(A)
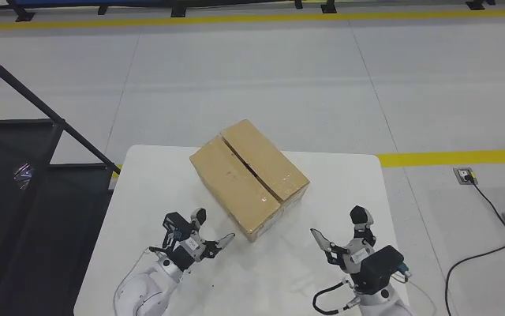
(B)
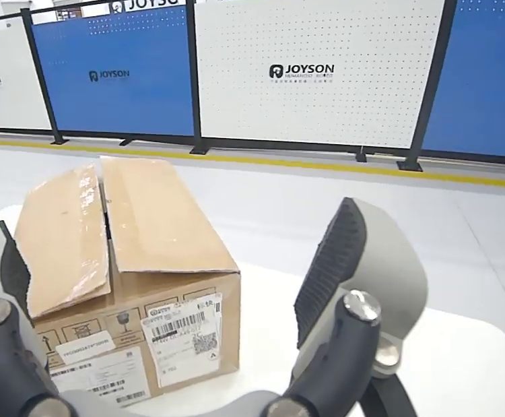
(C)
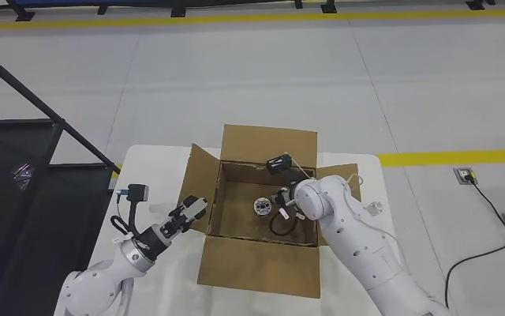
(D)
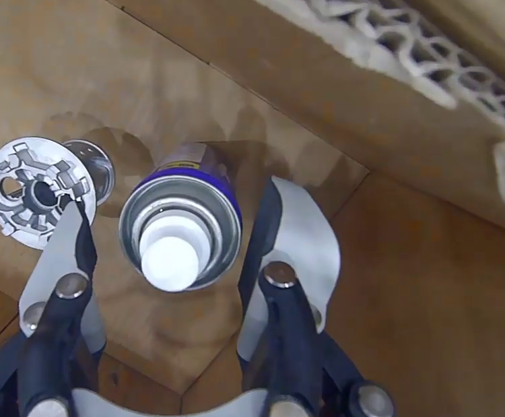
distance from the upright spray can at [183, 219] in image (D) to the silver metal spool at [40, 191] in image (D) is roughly 0.10 m
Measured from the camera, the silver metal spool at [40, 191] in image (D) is 0.14 m away.
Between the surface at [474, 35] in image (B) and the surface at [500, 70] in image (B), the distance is 0.25 m.
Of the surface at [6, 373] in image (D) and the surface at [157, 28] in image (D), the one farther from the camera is the surface at [157, 28] in image (D).
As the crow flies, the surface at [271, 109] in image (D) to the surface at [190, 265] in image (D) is 0.13 m.
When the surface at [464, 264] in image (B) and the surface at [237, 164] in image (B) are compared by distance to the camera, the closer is the surface at [464, 264] in image (B).
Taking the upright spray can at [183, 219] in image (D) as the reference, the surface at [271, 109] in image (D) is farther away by 0.10 m.
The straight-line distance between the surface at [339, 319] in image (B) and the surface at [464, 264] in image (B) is 1.69 m.
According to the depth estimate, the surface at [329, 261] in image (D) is 0.10 m from the camera.
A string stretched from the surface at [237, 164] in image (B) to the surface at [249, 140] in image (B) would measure 0.26 m.
